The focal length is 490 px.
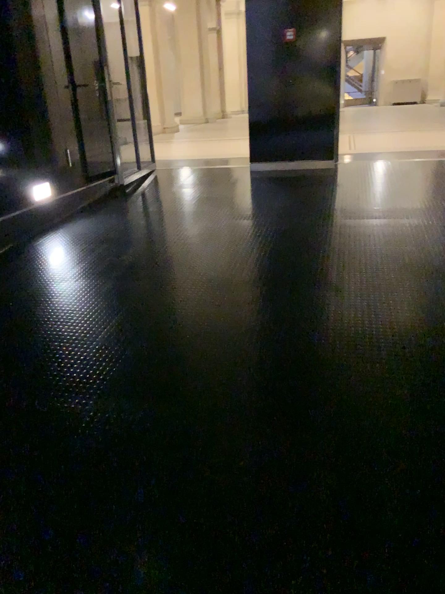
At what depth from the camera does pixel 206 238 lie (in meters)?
3.89

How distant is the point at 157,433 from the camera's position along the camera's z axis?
6.16 feet

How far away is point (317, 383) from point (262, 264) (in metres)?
1.36

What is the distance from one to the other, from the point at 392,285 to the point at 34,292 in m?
2.20

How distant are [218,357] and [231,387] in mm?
246

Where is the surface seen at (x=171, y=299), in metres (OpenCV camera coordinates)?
(-0.30, 0.05, 2.94)

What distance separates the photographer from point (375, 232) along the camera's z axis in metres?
3.76

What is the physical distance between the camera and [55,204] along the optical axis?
15.0ft

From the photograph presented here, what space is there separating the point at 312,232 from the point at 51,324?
210cm

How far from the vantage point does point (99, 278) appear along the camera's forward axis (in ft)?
10.9

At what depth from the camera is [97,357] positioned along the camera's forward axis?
7.89 ft

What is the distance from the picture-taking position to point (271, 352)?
2334 mm

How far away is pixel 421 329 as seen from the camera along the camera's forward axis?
96.3 inches

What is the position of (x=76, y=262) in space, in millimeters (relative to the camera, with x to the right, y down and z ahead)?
(-1062, -207, 3609)

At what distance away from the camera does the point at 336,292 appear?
2865mm

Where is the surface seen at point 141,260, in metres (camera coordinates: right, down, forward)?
(-0.58, -0.22, 3.60)
